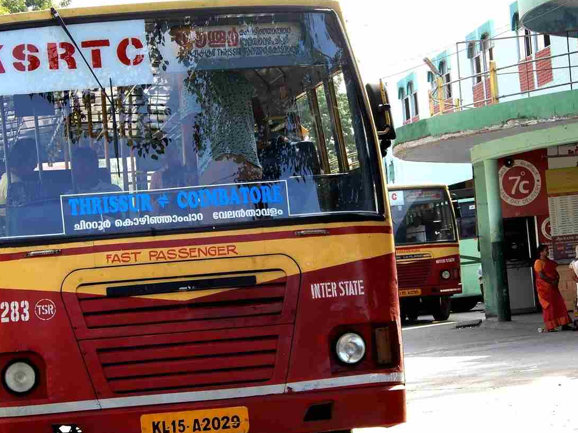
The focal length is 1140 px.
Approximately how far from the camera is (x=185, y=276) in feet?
18.7

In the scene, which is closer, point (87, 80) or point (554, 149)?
point (87, 80)

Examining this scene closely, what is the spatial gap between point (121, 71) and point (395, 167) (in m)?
36.6

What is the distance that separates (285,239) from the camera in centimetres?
581

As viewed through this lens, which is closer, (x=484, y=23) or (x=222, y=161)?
(x=222, y=161)

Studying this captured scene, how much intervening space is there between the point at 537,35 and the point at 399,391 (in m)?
24.3

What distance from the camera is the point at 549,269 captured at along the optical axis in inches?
752

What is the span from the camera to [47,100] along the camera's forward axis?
5.93 metres

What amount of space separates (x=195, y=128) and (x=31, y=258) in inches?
43.1

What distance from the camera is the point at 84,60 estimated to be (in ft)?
19.7

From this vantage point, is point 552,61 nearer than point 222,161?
No

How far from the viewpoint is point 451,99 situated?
2293cm

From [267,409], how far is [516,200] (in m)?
16.4

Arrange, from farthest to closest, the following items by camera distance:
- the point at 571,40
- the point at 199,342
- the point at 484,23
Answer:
the point at 484,23 → the point at 571,40 → the point at 199,342

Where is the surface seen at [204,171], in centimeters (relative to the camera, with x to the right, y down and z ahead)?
(-43, -23, 591)

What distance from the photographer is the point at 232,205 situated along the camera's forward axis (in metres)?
5.88

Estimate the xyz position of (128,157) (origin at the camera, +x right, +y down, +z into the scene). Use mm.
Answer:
(-828, -306, 5893)

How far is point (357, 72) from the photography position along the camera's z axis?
20.5 feet

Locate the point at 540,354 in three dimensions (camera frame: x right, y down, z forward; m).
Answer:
(3.37, 1.85, 15.41)

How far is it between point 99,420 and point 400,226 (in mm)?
20021

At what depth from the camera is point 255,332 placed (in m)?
5.72

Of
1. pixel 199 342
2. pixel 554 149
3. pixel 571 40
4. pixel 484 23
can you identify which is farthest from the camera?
pixel 484 23

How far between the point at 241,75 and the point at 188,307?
1303mm
